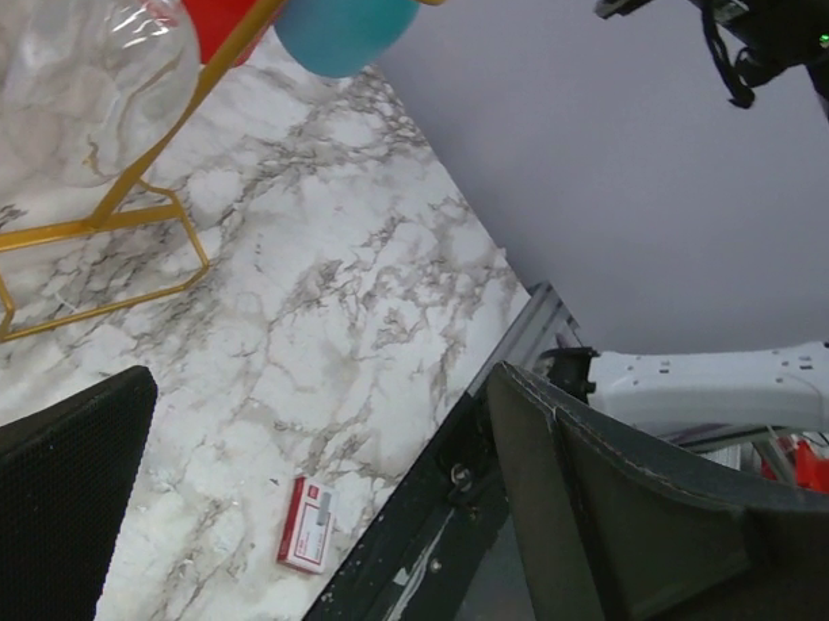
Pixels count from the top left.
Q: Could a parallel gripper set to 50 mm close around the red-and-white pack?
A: yes
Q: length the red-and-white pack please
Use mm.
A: 70 mm
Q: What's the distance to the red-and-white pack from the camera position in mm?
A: 463 mm
